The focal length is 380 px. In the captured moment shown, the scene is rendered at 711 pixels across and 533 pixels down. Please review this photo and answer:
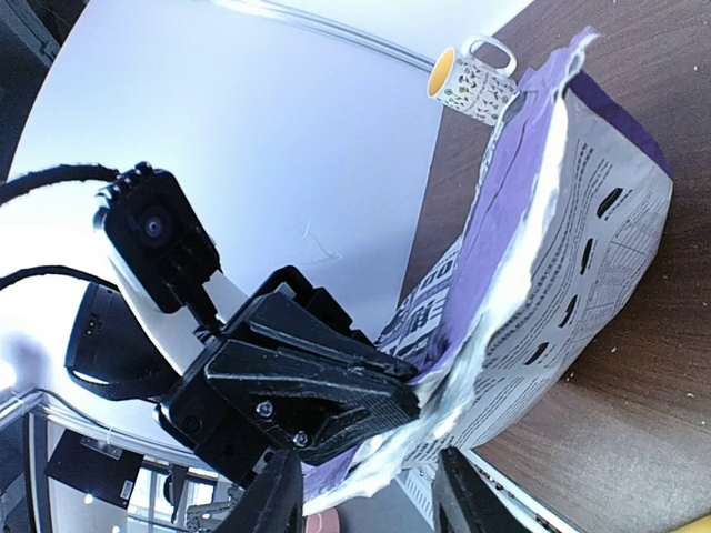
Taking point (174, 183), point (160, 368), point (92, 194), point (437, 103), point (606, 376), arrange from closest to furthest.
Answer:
point (174, 183)
point (160, 368)
point (606, 376)
point (92, 194)
point (437, 103)

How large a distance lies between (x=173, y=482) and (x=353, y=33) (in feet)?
3.877

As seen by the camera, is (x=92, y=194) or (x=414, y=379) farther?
(x=92, y=194)

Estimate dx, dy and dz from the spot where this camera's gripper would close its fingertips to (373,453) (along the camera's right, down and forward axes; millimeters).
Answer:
(3, 14, 33)

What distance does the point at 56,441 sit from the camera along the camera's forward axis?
2.172ft

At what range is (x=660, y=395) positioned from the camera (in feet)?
0.681

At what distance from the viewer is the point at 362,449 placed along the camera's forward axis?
13.0cm

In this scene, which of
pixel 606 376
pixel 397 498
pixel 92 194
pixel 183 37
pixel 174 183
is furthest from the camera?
pixel 183 37

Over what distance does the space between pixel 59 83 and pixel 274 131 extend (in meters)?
0.546

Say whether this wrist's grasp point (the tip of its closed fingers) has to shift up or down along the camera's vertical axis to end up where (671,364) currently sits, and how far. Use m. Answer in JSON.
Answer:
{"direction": "down", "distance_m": 0.020}

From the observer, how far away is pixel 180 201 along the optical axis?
5.15 inches

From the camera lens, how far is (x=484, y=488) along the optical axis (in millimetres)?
68

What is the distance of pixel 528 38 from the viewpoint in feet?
1.643

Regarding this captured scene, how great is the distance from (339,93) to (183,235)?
754 millimetres

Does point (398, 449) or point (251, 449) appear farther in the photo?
point (251, 449)

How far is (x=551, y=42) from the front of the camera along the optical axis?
0.437 m

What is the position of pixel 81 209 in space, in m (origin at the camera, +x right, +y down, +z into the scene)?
(-0.564, -0.111, 0.612)

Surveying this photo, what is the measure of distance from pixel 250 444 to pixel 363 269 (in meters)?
0.647

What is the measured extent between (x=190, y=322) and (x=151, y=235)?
0.165 ft

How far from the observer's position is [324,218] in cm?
76.9

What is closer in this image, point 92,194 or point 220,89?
point 92,194

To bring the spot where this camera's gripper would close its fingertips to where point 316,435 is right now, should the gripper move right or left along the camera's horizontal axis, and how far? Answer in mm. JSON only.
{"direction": "left", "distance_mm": 20}

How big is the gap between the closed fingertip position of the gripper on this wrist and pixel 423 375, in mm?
29

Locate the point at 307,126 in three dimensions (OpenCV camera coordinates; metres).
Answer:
(-0.115, -0.295, 0.765)

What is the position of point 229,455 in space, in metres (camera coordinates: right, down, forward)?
(-0.056, 0.081, 0.139)

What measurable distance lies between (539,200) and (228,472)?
0.505 ft

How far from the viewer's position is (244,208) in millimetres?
724
